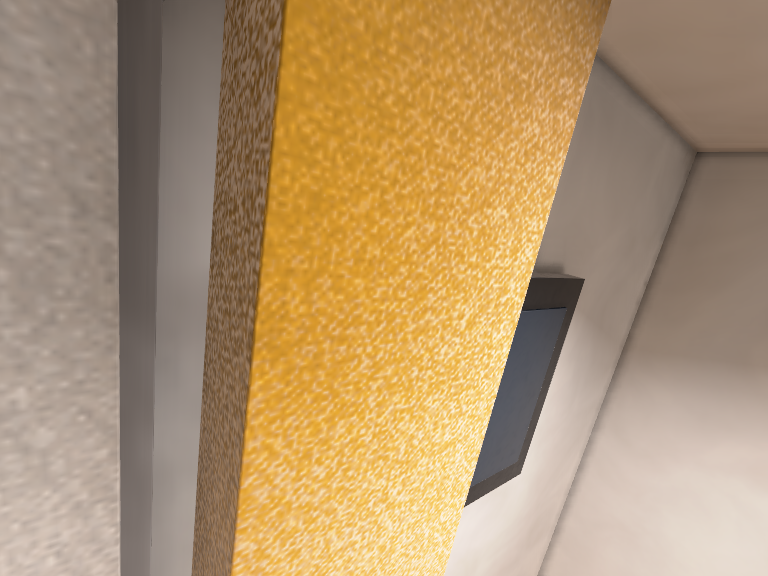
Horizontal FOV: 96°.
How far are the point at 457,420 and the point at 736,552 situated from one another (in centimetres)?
178.3

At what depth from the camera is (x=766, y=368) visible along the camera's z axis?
4.018 feet

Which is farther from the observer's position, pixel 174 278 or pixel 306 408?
pixel 174 278

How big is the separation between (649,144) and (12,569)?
1.553 m

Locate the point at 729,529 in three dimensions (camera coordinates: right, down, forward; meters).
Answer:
(1.310, 0.916, 1.300)

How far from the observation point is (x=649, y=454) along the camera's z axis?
4.914 ft

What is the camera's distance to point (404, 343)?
0.265 m

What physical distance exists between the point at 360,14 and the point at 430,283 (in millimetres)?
168

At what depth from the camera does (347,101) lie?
183 millimetres

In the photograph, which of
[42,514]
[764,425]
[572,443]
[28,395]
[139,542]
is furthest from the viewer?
[572,443]

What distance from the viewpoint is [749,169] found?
4.123 ft

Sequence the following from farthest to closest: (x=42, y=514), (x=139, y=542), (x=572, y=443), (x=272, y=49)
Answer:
(x=572, y=443)
(x=139, y=542)
(x=42, y=514)
(x=272, y=49)

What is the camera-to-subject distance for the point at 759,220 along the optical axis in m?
1.237

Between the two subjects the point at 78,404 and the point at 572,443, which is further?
the point at 572,443

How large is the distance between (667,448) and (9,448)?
197.6cm

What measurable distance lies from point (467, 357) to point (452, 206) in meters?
0.146

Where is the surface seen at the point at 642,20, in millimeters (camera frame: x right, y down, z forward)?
(490, -507, 650)

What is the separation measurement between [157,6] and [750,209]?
1.812 metres

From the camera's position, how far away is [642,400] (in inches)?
59.74

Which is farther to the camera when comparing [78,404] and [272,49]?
[78,404]

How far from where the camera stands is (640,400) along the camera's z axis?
4.998ft

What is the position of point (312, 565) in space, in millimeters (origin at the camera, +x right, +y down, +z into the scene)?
(-59, 227, 281)

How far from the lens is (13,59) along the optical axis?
17.7cm
